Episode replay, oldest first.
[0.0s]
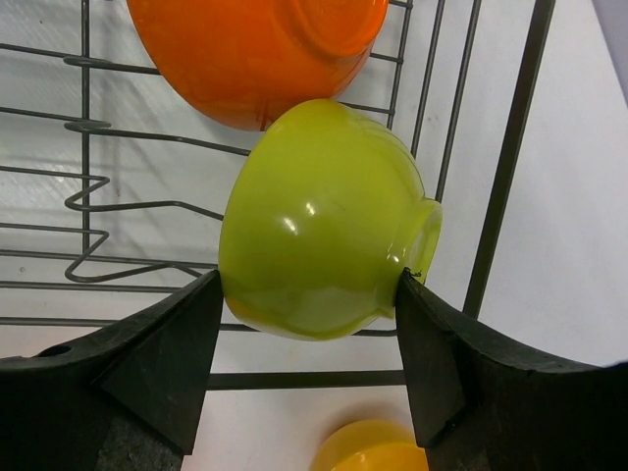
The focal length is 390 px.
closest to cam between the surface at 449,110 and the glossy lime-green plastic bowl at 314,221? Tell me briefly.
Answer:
The glossy lime-green plastic bowl at 314,221, I think.
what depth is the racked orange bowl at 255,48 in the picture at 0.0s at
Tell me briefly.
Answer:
Roughly 13.1cm.
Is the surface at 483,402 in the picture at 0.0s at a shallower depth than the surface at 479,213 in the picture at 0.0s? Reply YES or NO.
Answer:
YES.
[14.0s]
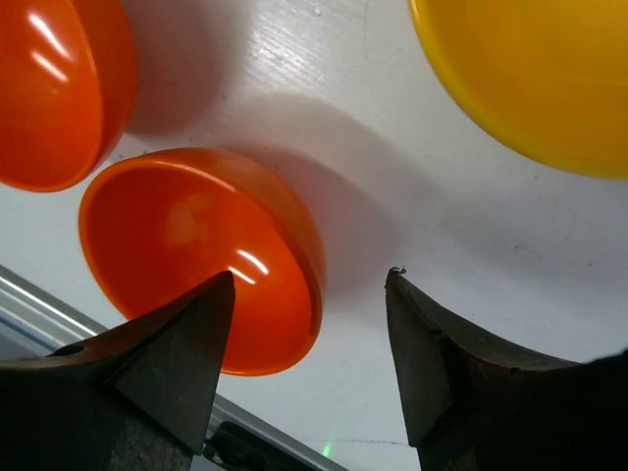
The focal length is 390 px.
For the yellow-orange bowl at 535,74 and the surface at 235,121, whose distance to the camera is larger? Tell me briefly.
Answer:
Looks like the surface at 235,121.
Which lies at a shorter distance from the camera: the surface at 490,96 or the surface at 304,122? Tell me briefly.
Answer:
the surface at 490,96
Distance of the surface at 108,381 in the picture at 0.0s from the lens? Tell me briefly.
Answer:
The depth is 6.9cm.
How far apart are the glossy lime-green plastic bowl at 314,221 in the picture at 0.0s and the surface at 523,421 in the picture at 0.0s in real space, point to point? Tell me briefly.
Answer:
Around 8.6cm, point to point.
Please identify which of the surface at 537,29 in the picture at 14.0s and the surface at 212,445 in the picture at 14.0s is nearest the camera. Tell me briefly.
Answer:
Should be the surface at 537,29 in the picture at 14.0s.
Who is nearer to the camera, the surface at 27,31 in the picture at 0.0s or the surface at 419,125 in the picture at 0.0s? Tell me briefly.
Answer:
Going with the surface at 27,31 in the picture at 0.0s.
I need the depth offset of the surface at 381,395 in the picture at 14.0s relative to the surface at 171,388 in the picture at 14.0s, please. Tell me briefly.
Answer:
It's 16.3cm farther away.
